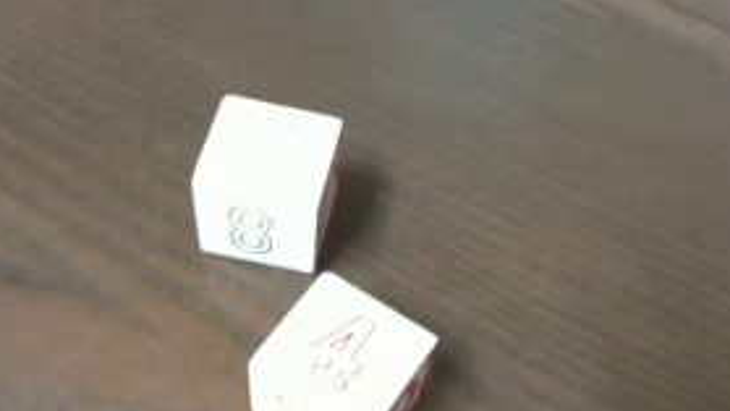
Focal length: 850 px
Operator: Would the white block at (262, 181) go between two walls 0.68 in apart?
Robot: No.
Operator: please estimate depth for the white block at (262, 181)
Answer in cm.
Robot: That's 19.6 cm.
